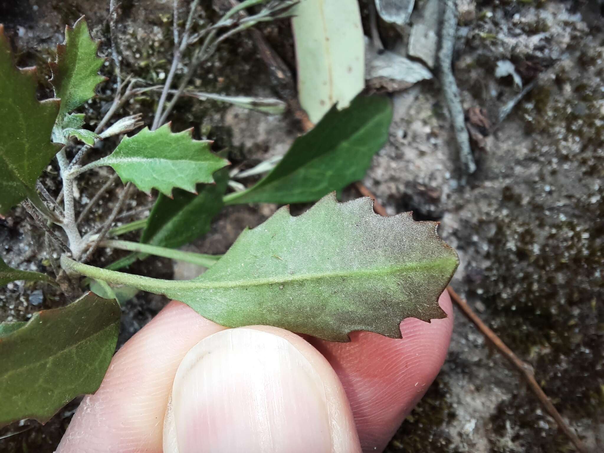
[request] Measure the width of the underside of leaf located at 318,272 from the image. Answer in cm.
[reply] approx. 1.3 centimeters
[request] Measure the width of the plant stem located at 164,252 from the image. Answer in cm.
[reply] approx. 0.1 centimeters
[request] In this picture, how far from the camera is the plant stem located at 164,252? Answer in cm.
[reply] approx. 6.6 centimeters
